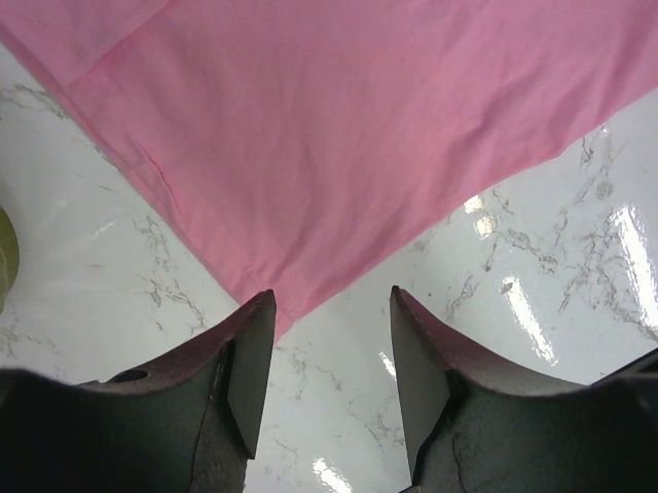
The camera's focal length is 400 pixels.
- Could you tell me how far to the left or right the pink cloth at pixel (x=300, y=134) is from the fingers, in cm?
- Left 1.8 cm
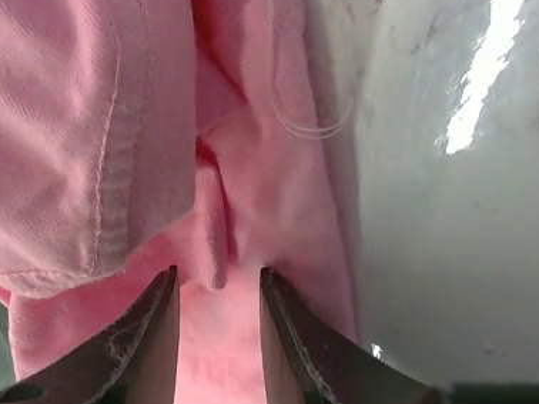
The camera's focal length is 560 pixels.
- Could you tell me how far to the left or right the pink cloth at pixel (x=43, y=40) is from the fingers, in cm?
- Left 2.9 cm
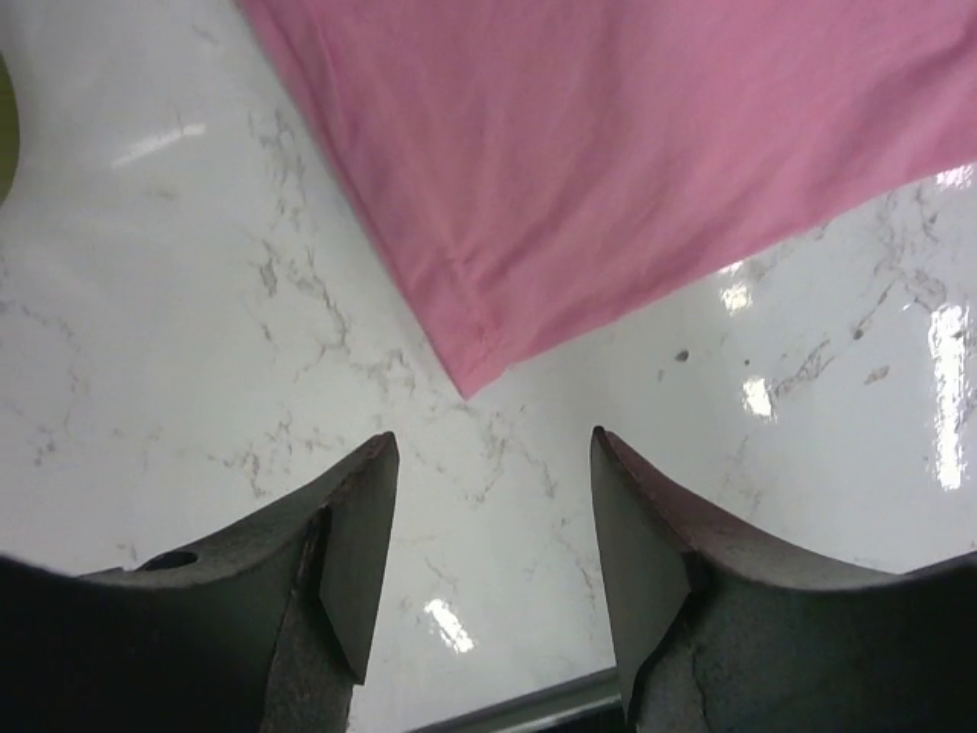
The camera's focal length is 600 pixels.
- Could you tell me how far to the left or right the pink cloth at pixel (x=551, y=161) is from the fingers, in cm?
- Right 1.9 cm
